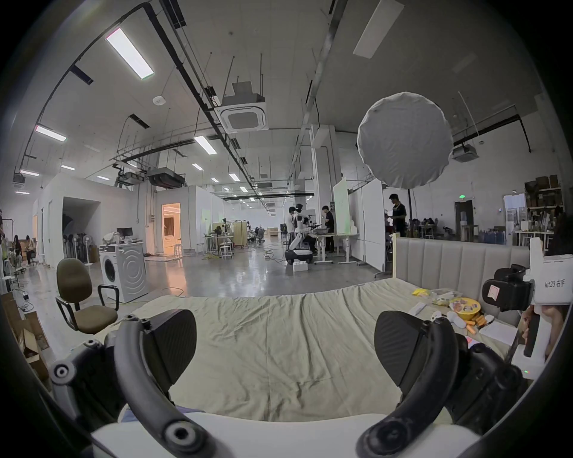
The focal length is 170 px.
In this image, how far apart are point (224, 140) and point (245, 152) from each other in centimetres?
347.9

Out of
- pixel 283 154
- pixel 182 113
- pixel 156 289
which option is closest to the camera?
pixel 156 289

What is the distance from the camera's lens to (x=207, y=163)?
7.227 metres

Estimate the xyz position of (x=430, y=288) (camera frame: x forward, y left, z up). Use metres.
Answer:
(0.811, -0.950, -0.391)

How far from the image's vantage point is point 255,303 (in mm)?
1021

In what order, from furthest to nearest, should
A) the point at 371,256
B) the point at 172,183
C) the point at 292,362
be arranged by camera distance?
the point at 172,183 > the point at 371,256 > the point at 292,362

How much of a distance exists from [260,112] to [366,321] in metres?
3.603

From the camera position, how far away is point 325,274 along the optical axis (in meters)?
3.279

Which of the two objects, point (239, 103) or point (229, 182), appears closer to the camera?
point (239, 103)

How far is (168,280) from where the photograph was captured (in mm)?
3014

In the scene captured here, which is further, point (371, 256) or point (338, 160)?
point (338, 160)

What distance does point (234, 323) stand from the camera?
0.769m

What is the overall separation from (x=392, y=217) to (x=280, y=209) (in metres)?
5.009

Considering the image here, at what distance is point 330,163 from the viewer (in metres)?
6.133

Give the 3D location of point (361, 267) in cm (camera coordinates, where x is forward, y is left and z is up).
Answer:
(344.1, -164.9, -85.1)

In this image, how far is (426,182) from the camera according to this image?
1.108 meters

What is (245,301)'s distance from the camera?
1.057 m

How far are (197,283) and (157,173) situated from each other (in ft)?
16.411

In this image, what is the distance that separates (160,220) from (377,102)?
26.808 ft

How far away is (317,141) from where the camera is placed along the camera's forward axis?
4575 mm

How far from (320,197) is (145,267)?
561.9cm

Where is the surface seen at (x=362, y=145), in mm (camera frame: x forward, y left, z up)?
(1171, -608, 664)
